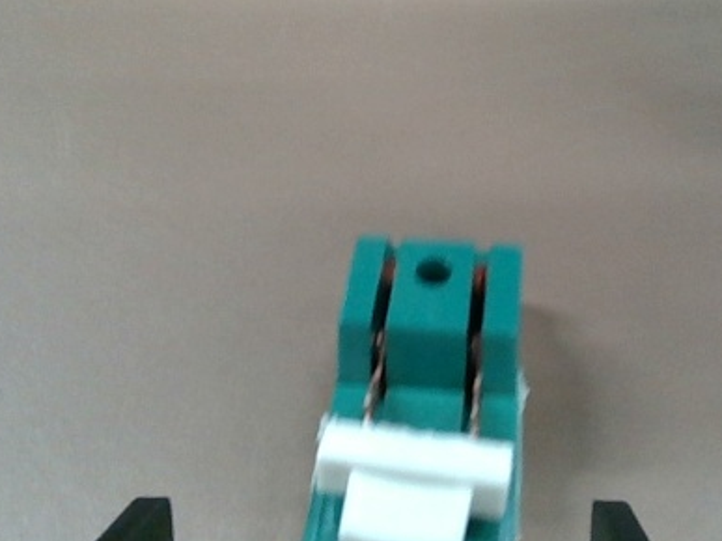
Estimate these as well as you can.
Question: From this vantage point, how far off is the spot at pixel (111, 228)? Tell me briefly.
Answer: In camera coordinates, the spot at pixel (111, 228) has a depth of 0.259 meters.

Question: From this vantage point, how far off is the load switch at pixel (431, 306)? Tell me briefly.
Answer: In camera coordinates, the load switch at pixel (431, 306) has a depth of 0.164 meters.

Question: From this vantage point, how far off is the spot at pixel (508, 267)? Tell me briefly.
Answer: In camera coordinates, the spot at pixel (508, 267) has a depth of 0.169 meters.

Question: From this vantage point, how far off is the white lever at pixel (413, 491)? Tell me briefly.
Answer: In camera coordinates, the white lever at pixel (413, 491) has a depth of 0.139 meters.

